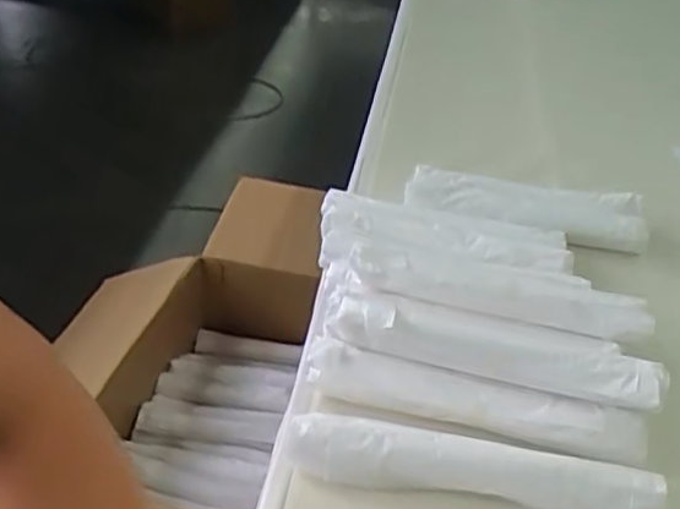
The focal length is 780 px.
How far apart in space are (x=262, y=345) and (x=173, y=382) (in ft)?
0.628

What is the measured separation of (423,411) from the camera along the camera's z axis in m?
0.649

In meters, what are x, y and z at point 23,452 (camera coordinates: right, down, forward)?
(-0.145, 0.091, 0.372)

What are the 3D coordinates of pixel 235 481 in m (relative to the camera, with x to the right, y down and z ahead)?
(-0.162, 0.356, 1.237)

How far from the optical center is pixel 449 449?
0.589 metres

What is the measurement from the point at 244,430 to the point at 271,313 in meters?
0.261

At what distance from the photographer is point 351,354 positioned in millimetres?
667

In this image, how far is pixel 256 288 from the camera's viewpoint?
1.505 metres

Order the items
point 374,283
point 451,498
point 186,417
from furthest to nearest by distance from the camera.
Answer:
point 186,417, point 374,283, point 451,498

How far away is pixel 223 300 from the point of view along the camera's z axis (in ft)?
5.081

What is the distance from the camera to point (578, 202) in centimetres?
89.6

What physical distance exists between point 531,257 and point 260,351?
2.804ft

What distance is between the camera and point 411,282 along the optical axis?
2.360 feet

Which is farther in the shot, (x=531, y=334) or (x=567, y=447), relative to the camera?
(x=531, y=334)

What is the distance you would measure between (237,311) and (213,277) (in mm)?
83

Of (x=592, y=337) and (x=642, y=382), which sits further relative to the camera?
(x=592, y=337)

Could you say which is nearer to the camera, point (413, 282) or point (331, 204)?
point (413, 282)

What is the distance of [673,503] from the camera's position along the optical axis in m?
0.601

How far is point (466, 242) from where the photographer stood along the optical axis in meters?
0.828

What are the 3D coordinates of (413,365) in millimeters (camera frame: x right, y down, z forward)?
(62, 94, 658)

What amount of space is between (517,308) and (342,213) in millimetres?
239

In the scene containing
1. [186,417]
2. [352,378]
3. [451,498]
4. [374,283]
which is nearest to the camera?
[451,498]

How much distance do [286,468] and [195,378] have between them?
0.869 metres
